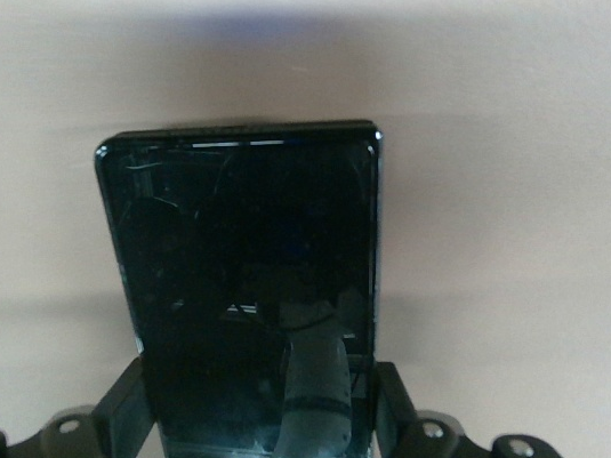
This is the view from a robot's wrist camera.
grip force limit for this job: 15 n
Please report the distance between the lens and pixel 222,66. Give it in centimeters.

About 12.8cm.

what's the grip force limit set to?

the grip force limit is 15 n.

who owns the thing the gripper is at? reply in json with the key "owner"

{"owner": "can't tell from the photo"}

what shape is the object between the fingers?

it's a flat rectangle with rounded corners.

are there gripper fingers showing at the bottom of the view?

yes, on both sides

